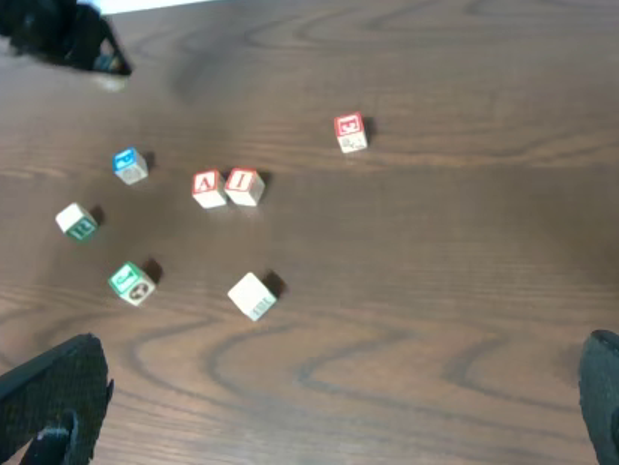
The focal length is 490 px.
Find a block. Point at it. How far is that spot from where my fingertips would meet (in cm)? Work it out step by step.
Where the fingertips would meet: pixel (334, 371), depth: about 9.5 cm
Block: pixel (252, 297), depth: about 47.2 cm
Forward = object depth - fingertip depth = 47.2 - 9.5 = 37.7 cm
Right of the fingertips: about -8.0 cm
Down from the fingertips: about 6.7 cm
Straight-line distance = sqrt(forward^2 + right^2 + down^2) = sqrt(37.7^2 + (-8.0)^2 + 6.7^2) = 39.1 cm
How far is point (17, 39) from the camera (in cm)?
48.3
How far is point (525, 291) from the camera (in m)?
0.438
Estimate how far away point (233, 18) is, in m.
0.766
